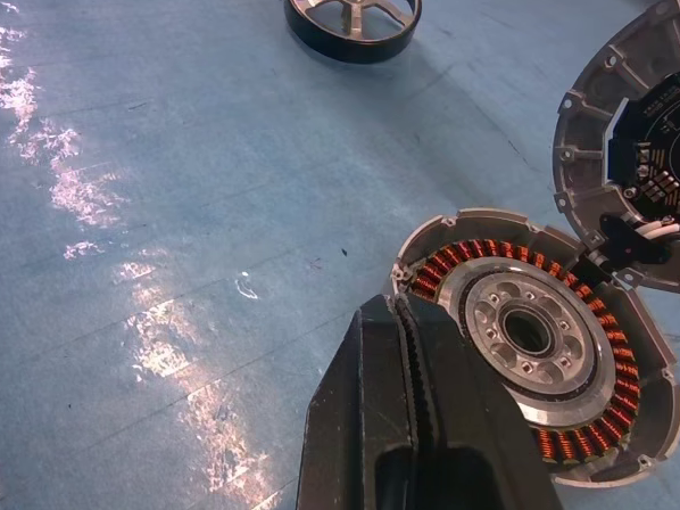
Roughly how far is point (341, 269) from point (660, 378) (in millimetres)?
113

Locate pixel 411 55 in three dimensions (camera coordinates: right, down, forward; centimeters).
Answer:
(4.7, -13.1, 29.3)

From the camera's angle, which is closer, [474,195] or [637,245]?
[637,245]

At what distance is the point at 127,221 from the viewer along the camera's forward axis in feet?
0.55

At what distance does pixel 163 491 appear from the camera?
0.389ft

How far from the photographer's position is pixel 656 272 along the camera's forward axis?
0.499 ft

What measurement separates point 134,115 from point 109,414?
0.13 metres

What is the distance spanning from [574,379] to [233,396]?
4.08 inches

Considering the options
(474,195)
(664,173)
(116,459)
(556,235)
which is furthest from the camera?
(474,195)

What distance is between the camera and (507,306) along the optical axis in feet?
0.49

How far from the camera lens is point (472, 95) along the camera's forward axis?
0.28 m

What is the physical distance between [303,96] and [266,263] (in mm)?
112

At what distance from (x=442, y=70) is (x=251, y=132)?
0.15 m

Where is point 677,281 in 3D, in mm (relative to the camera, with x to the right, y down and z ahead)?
(113, 9, 148)

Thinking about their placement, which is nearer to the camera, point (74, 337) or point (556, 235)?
point (74, 337)

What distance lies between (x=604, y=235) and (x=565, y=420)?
0.230ft

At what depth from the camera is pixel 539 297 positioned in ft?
0.50

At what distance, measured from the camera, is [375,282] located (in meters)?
0.18

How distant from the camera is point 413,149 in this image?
233 millimetres

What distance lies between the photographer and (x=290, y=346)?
0.15 metres

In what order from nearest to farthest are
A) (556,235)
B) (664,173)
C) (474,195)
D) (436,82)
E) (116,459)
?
1. (116,459)
2. (664,173)
3. (556,235)
4. (474,195)
5. (436,82)

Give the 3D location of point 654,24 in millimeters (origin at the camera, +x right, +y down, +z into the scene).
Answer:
(92, -67, 129)

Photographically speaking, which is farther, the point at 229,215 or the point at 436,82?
the point at 436,82
